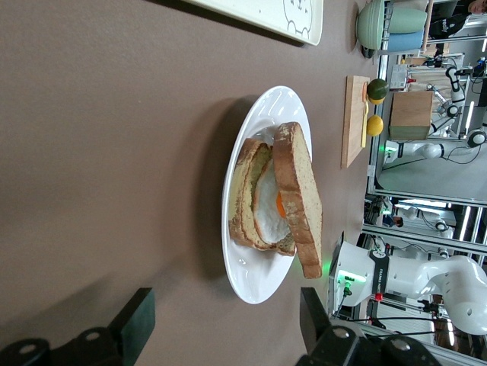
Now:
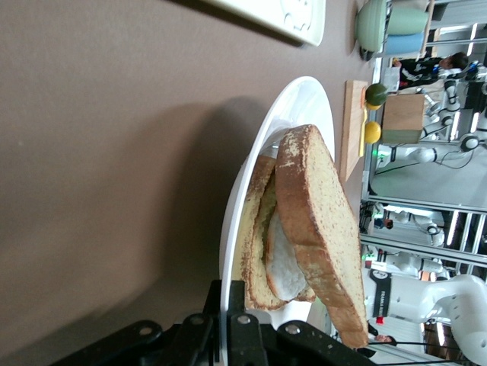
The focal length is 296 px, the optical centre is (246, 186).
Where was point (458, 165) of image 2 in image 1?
[465, 160]
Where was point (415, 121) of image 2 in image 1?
[423, 118]
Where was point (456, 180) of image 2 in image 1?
[463, 175]
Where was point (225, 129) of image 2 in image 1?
[243, 106]
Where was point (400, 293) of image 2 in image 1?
[397, 271]
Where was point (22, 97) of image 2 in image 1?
[141, 76]
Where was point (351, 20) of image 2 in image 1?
[352, 21]
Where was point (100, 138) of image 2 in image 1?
[173, 102]
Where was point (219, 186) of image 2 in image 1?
hidden
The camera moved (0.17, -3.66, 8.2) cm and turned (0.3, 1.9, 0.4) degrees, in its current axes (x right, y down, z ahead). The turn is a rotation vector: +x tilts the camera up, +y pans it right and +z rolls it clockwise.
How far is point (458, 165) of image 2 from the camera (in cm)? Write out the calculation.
Match in image 1: (465, 160)
Lens distortion: small
Corrected for the turn = (465, 160) rotated by (-0.3, -1.9, -0.4) degrees = (450, 161)
Parallax in x = 450 - 458 = -8 px, too small to triangulate
Estimated depth ≈ 218.2 cm
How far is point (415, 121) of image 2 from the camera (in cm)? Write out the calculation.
Match in image 1: (423, 118)
Lens distortion: small
Corrected for the turn = (423, 118) rotated by (-0.3, -1.9, -0.4) degrees = (409, 120)
Parallax in x = 409 - 415 = -6 px, too small to triangulate
Estimated depth ≈ 248.1 cm
